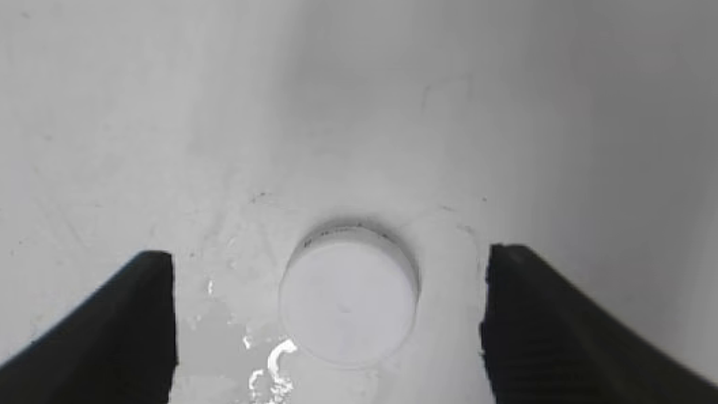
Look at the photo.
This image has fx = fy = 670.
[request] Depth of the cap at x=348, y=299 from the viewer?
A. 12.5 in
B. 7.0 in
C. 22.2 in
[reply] B
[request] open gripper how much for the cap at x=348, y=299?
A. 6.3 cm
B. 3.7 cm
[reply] B
